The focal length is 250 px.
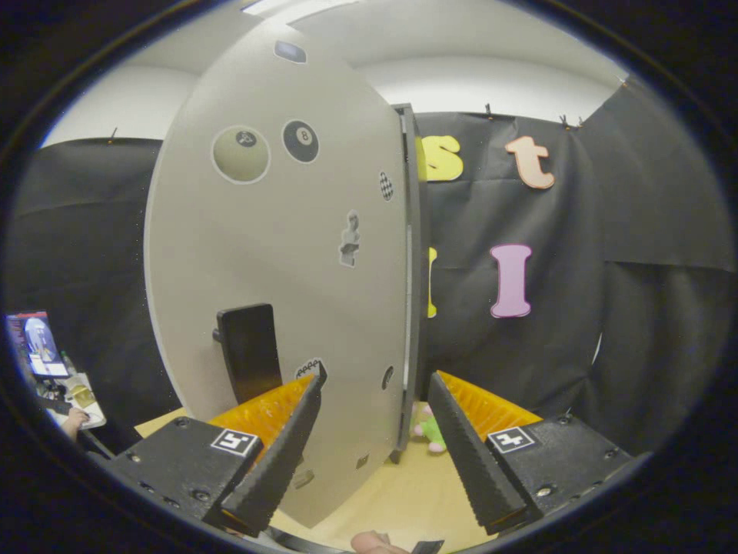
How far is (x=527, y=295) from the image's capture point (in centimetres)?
81.5

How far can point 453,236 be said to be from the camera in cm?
90.8

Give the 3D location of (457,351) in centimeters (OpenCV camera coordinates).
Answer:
(36.0, 34.3, 94.2)

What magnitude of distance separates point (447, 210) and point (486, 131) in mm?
454

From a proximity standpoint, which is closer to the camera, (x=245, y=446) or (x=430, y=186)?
(x=245, y=446)

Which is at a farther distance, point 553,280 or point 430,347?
point 430,347

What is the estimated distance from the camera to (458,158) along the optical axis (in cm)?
85.7

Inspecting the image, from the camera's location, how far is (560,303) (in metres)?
0.768

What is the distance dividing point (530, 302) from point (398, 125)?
829mm

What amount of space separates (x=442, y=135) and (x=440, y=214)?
412 millimetres

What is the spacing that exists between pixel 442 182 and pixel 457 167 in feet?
0.325

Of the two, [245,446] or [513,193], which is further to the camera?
[513,193]

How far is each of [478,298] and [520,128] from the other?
2.805 ft

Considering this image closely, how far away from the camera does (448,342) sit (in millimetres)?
952

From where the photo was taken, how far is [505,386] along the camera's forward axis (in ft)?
2.893

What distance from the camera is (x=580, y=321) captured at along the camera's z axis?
2.380ft

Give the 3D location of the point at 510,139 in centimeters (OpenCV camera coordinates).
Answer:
(57.2, -64.8, 75.7)

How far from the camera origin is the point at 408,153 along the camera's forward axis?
0.384 m

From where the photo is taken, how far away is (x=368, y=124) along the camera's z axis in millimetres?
291

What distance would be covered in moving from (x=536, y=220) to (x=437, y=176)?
1.410ft

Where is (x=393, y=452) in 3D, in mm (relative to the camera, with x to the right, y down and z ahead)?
(66, 529, 510)
